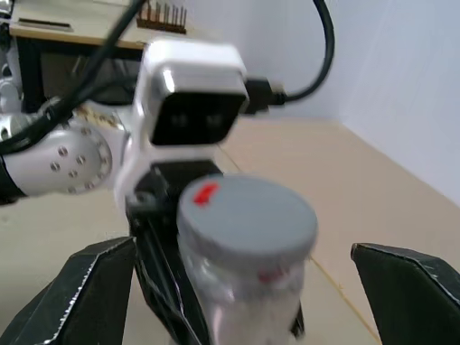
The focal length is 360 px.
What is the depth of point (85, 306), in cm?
6.6
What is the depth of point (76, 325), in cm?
6.3
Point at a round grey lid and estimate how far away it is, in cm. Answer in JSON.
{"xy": [244, 221], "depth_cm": 11.8}
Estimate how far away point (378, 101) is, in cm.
80.2
